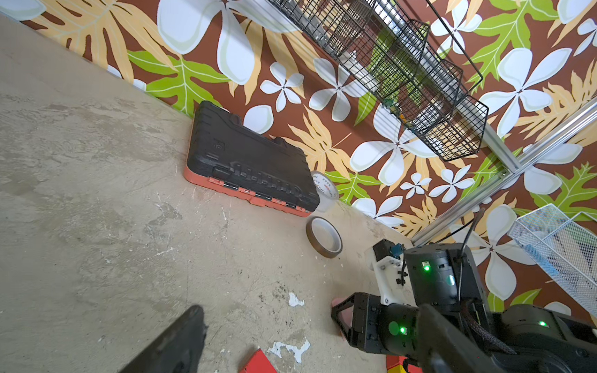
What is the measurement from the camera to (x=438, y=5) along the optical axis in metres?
0.454

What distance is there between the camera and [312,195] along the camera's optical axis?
19.61 inches

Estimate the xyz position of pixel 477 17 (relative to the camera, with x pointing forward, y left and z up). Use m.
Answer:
(0.469, -0.373, 0.329)

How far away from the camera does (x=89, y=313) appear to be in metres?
0.229

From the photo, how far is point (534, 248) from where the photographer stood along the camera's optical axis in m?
0.519

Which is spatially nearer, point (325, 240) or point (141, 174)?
point (141, 174)

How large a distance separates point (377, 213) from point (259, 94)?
528 mm

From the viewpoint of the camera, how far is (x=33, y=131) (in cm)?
30.8

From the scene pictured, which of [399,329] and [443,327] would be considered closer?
[443,327]

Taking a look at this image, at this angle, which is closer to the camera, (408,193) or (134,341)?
(134,341)

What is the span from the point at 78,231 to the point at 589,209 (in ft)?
3.279

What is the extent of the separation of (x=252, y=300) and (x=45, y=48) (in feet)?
1.671

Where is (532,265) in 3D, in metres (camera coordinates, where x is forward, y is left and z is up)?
(0.594, -0.627, -0.198)

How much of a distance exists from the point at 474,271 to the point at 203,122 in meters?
0.450

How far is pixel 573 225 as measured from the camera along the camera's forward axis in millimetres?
554

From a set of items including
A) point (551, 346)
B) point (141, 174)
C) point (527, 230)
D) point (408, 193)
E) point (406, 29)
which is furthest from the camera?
point (408, 193)

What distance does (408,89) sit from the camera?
1.801ft

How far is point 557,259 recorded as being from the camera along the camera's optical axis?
48.8 centimetres

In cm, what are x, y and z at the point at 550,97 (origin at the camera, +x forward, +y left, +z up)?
(58.5, -66.7, 22.1)

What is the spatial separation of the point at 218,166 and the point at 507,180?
2.821 ft

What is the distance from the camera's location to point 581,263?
52.0cm

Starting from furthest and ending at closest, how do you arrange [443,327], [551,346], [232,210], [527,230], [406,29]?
1. [527,230]
2. [406,29]
3. [232,210]
4. [551,346]
5. [443,327]

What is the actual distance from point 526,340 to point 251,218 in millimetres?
379
